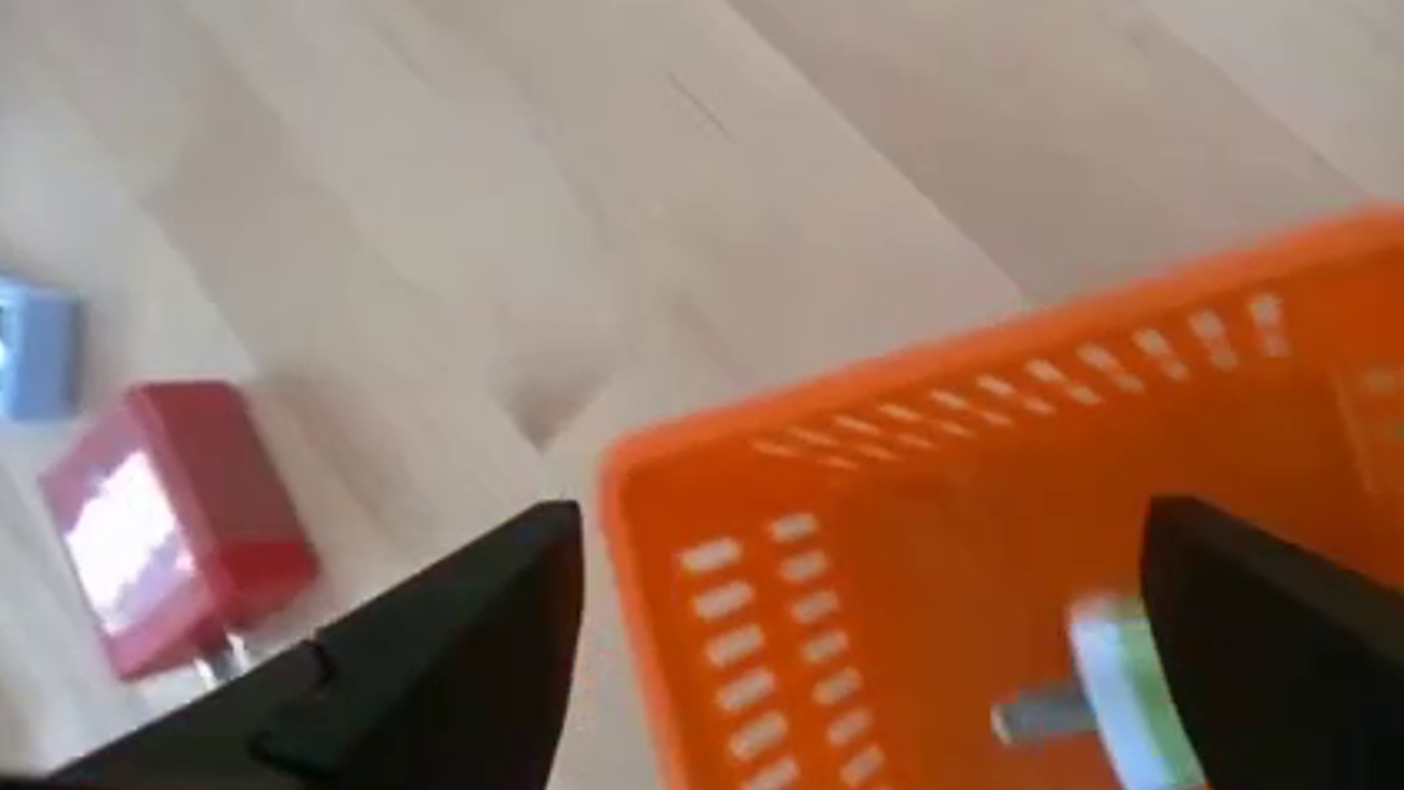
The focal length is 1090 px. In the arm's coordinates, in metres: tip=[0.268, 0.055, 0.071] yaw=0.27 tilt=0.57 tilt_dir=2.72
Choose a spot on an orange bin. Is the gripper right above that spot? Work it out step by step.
Orange bin: at (1045, 521)
Spot straight below the gripper: (1054, 472)
Error right in the picture ≈ -0.001 m
Error up in the picture ≈ -0.009 m
Picture right, in the arm's axes = (cos(yaw), sin(yaw)) = (cos(0.27), sin(0.27)) = (0.964, 0.267)
Picture up, in the arm's axes = (-sin(yaw), cos(yaw)) = (-0.267, 0.964)
Move = error right × picture right + error up × picture up = -0.001 × (0.964, 0.267) + (-0.009) × (-0.267, 0.964) = (0.001, -0.009) m
New position = tip + move = (0.268, 0.055) + (0.001, -0.009) = (0.269, 0.046) m
Distance to move = √(0.001² + (-0.009)²) = 0.009 m
Lined up (within 0.02 m)? 0.009 < 0.02, so yes
